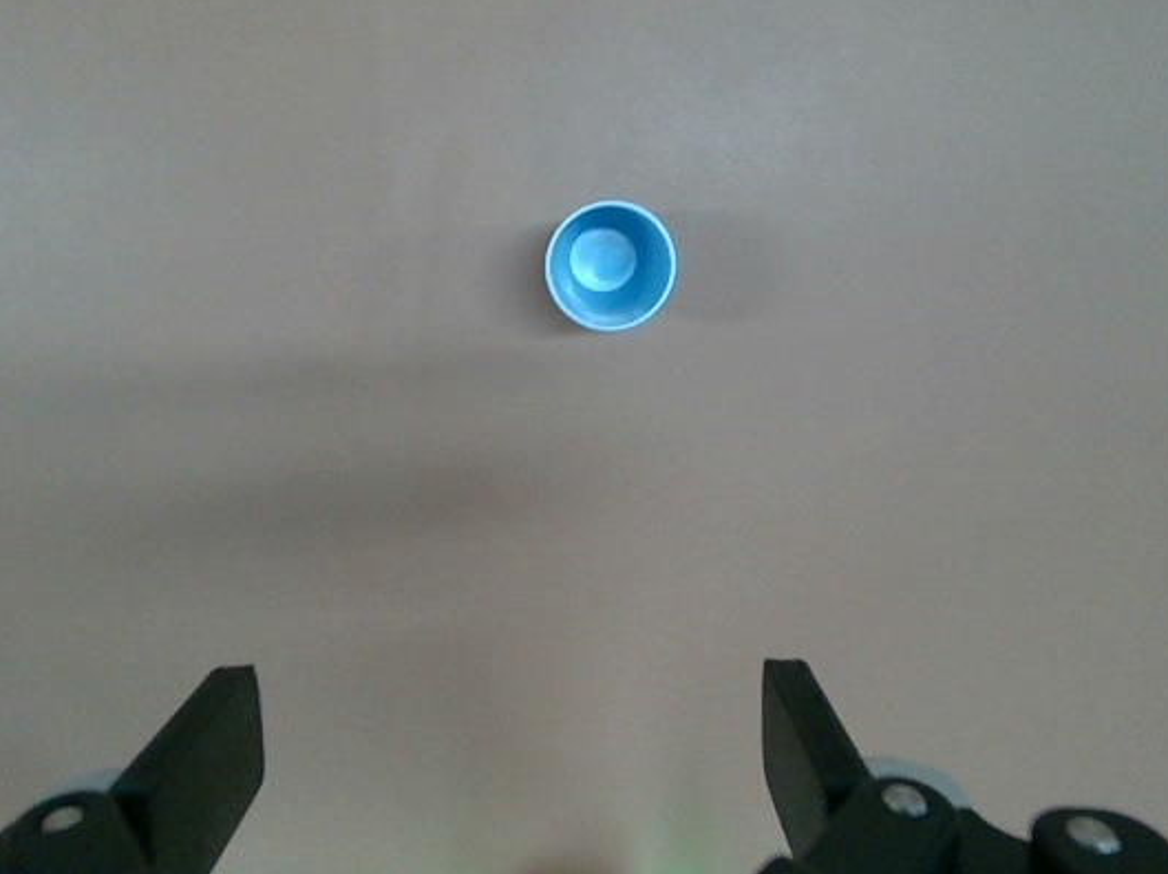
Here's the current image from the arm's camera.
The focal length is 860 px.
How much jaw opening does the light-blue cup require, in mm? Format: JSON

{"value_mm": 83}

